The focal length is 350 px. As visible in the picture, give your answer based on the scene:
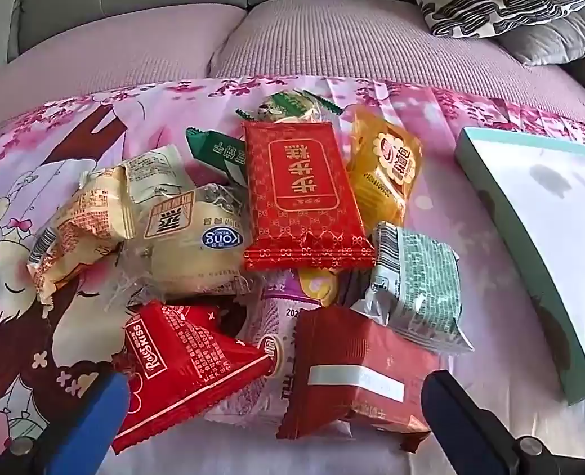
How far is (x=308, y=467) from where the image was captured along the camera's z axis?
13.3 centimetres

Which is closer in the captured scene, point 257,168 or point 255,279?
point 255,279

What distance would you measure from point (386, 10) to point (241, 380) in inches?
28.17

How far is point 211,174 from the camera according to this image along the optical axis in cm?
25.9

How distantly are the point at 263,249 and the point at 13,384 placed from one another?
0.18 meters

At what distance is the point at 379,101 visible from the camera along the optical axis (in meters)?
0.34

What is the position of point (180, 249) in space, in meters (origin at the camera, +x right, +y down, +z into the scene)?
(-0.054, 0.005, 0.161)

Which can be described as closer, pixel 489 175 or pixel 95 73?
pixel 489 175

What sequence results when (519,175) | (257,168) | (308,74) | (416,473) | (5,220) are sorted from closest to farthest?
(416,473)
(257,168)
(5,220)
(519,175)
(308,74)

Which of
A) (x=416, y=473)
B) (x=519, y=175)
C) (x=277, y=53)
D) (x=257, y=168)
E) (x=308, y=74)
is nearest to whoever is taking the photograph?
(x=416, y=473)

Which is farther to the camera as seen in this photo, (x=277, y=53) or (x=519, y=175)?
(x=277, y=53)

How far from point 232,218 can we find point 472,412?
13.4cm

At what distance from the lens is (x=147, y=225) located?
0.18 meters

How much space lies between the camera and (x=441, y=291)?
158 mm

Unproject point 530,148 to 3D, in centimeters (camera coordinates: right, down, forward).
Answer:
(23.4, -9.4, 27.4)

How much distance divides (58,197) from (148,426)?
8.42 inches

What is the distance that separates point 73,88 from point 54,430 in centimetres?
54.0

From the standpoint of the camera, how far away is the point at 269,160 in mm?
188

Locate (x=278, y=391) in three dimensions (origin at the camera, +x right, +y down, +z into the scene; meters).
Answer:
(-0.005, 0.063, 0.131)

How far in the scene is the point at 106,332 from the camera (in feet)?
0.57

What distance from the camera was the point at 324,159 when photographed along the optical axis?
19.1cm

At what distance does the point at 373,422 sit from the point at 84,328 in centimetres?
16.8

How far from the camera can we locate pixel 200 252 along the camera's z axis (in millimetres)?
158
